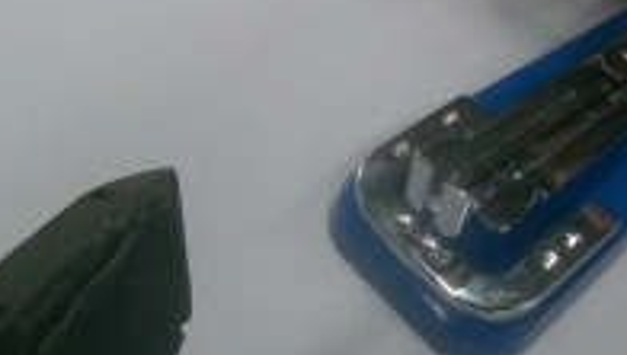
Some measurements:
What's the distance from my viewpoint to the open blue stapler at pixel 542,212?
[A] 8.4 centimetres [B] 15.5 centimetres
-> B
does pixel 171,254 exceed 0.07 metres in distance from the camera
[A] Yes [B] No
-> A
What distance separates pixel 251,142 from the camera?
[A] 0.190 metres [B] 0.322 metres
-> A
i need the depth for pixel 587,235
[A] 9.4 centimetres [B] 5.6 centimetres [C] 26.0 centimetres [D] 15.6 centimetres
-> D
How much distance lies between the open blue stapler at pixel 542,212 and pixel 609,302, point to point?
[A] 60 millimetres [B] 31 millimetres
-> B
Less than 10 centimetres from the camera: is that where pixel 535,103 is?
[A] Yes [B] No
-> B
